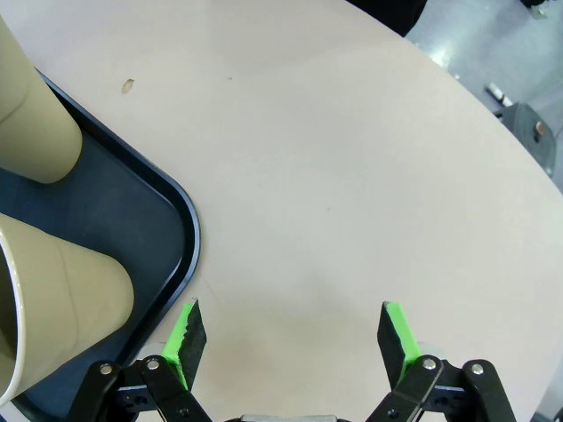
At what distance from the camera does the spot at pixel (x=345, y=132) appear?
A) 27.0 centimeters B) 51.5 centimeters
A
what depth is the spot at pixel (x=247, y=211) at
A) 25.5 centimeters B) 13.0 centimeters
A
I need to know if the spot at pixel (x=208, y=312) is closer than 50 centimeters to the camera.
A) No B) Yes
B
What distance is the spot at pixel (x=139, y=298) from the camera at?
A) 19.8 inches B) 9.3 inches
B
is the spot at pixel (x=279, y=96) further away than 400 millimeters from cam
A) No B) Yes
A
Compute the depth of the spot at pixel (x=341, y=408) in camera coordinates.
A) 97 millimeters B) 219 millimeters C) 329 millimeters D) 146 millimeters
B
